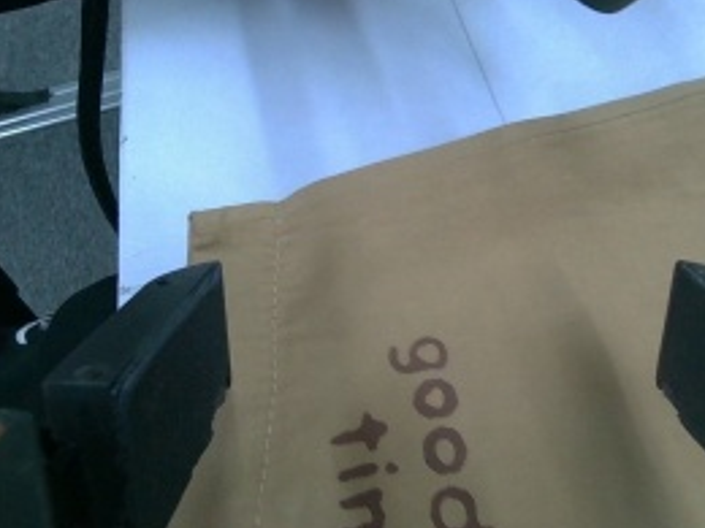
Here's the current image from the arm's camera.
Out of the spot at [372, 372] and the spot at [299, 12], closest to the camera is the spot at [372, 372].
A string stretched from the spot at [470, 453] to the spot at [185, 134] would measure 117 mm.
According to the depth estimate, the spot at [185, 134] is 172 mm from the camera.
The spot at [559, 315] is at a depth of 129 mm.
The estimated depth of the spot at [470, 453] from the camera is 119 mm.
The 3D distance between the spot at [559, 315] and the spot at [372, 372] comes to 44 mm.
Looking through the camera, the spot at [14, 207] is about 1019 mm away.
